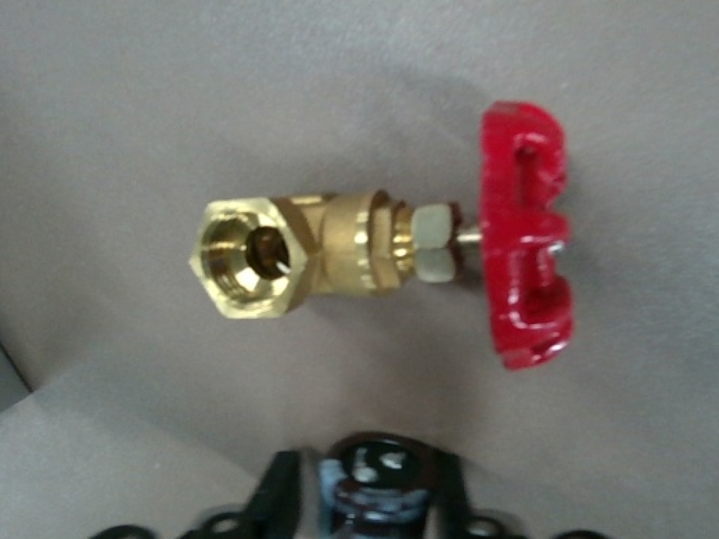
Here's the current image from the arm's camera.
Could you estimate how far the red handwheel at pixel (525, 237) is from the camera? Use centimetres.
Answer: 8.8
